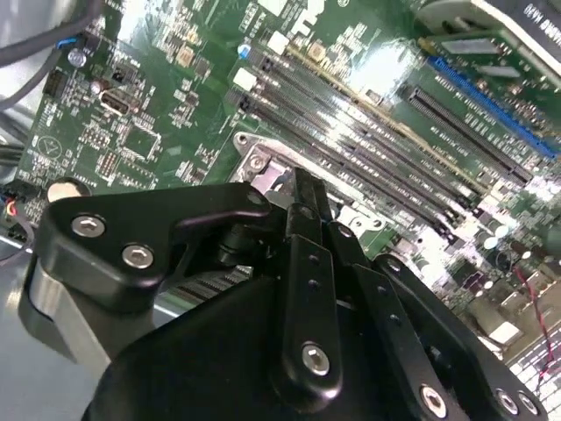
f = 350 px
Query: Estimate how far from the lens pixel 323,381 is. Tell me briefly.
Result: It's 6.0 centimeters away.
Query: Pixel 415,224 and pixel 209,164: distance? Tell me briefly.
Result: roughly 12.9 centimeters
Query: Is pixel 499,179 at a shallower depth than pixel 320,362? True or false?
Result: False.
Query: Would you say pixel 244,322 is behind pixel 415,224, depth-wise, from the camera's view? True or false?
Result: False.
Query: Compute the depth of pixel 209,164 in camera coordinates. Tell me briefly.
Result: I'd estimate 19.3 centimeters.
Query: Depth reading at pixel 529,382? Tell me briefly.
Result: About 20.4 centimeters.
Query: I want to know how far pixel 244,322 is from pixel 323,381. Tell me briefly.
Result: The distance is about 2.1 centimeters.
